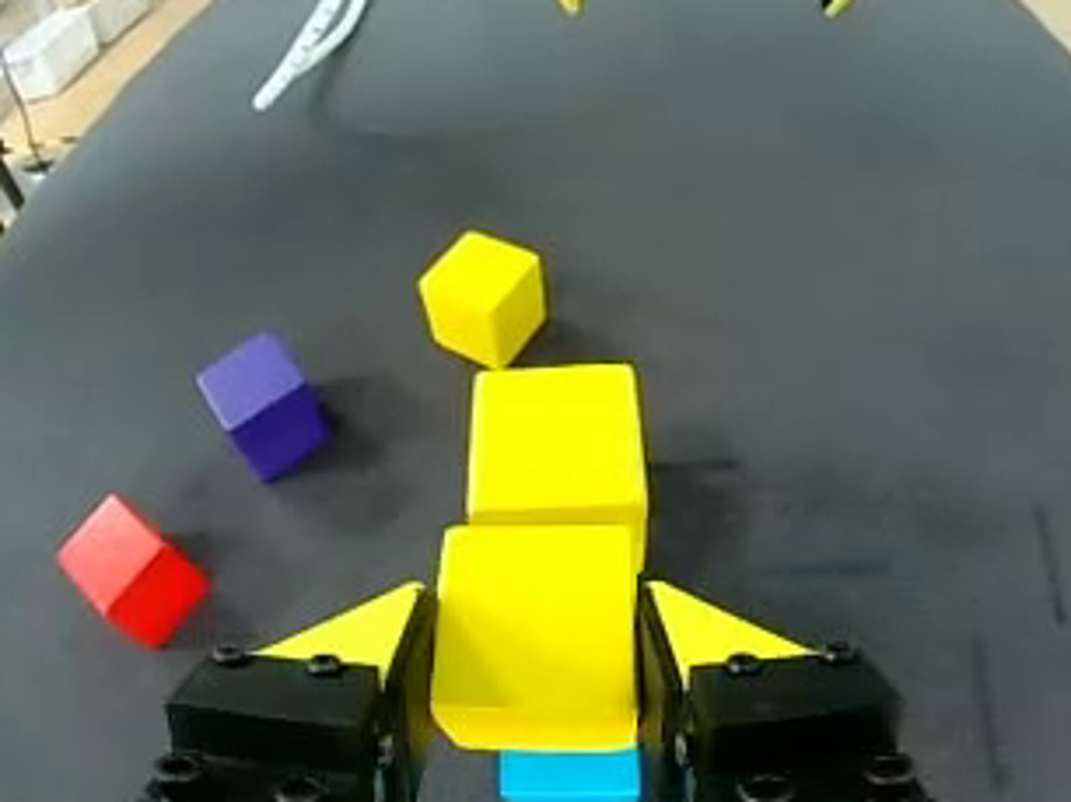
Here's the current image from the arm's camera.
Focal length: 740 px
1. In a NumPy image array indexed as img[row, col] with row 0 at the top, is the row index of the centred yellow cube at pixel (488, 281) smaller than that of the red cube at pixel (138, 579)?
yes
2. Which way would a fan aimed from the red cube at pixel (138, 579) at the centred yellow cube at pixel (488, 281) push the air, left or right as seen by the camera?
right
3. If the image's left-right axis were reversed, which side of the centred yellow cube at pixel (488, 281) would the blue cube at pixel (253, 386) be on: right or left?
right
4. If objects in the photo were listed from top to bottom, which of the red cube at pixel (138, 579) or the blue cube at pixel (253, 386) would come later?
the red cube
